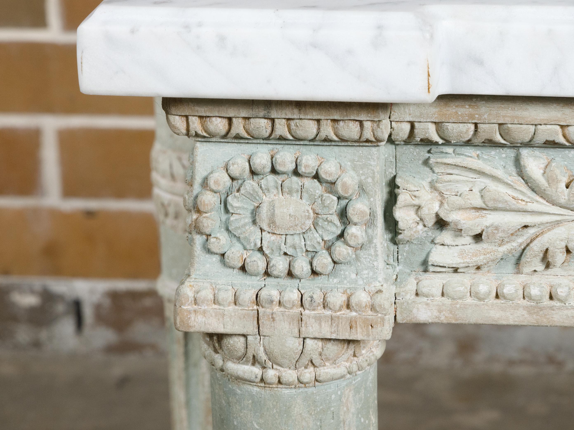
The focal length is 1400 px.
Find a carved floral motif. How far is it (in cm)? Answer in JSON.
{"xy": [519, 213], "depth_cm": 59.0}
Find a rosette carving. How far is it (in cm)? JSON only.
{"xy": [282, 215], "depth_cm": 58.2}
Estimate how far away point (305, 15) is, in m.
0.534
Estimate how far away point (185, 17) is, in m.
0.536
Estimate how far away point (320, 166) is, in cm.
57.7
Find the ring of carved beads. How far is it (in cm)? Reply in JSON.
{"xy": [276, 375], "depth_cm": 60.6}
